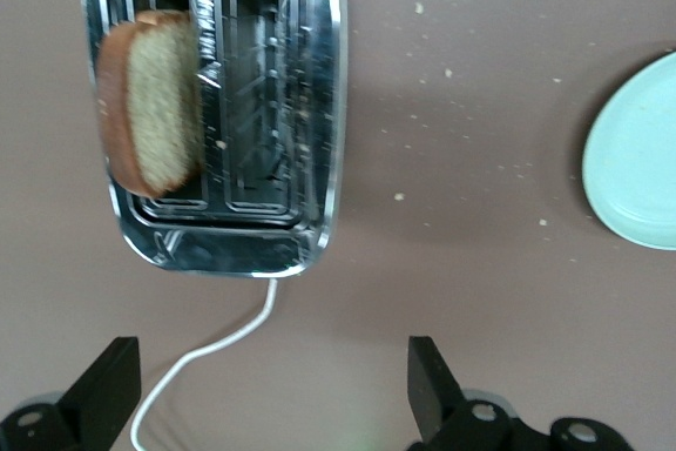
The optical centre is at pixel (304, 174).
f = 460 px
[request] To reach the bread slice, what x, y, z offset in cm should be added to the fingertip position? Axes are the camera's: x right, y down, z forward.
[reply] (-7.4, -12.4, 8.2)
